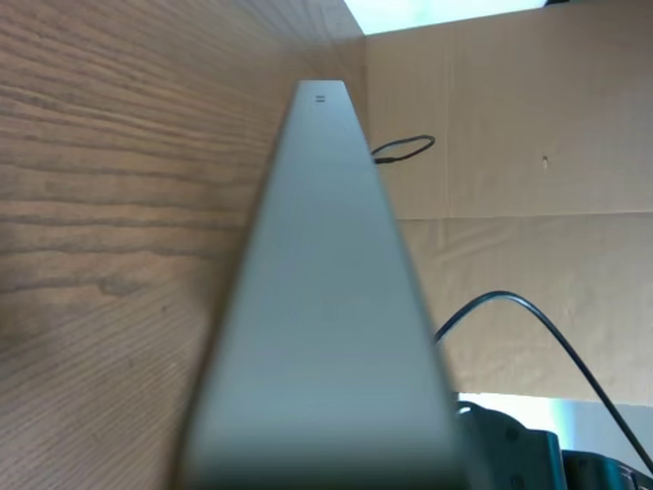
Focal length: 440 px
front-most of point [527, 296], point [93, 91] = point [93, 91]
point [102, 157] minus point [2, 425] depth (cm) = 5.2
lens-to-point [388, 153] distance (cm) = 101.0
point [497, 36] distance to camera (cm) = 91.4
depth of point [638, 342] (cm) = 91.5
